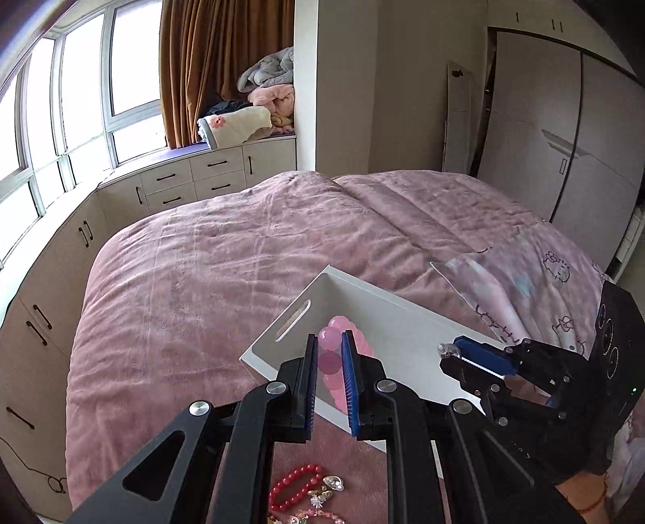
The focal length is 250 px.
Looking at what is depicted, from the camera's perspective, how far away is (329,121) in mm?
1215

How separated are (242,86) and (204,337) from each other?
1.898 meters

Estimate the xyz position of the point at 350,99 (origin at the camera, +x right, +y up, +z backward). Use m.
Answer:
(0.147, 1.035, -1.162)

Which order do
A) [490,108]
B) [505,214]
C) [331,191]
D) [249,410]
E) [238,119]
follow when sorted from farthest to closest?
[490,108] > [238,119] > [505,214] > [331,191] > [249,410]

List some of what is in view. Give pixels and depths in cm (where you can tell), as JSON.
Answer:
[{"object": "charm", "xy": [446, 350], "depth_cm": 17.4}, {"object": "pink bead bracelet", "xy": [338, 363]}, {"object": "Hello Kitty pillow", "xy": [536, 282], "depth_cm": 50.2}, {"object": "red bead bracelet", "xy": [296, 486]}, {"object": "white box", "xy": [395, 323], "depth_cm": 33.9}, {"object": "pink bedspread", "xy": [222, 282], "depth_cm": 46.5}]

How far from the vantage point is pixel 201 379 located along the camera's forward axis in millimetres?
322

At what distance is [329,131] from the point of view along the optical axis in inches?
49.48

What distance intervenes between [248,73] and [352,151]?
104.3cm

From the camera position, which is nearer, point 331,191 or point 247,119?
point 331,191

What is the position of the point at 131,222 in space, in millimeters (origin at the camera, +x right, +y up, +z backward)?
(-1324, 383, -1279)

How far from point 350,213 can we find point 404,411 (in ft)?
1.820

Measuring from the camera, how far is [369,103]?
1.219 meters

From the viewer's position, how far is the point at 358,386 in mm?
82

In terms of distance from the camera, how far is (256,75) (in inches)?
49.49

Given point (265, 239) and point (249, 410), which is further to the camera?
point (265, 239)

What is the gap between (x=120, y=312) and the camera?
0.387m

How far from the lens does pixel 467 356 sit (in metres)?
0.174

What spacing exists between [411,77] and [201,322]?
6.275 ft
